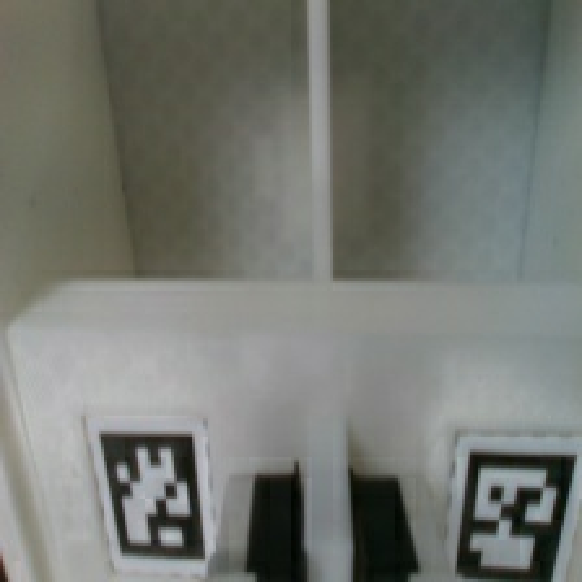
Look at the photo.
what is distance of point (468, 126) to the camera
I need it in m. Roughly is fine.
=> ~0.12 m
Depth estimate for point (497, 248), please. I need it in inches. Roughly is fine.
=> ~5 in
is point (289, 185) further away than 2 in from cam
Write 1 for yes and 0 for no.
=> 1
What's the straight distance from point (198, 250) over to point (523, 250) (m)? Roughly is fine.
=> ~0.10 m
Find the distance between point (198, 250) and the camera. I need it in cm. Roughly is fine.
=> ~13 cm
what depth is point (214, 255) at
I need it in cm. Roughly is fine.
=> ~13 cm
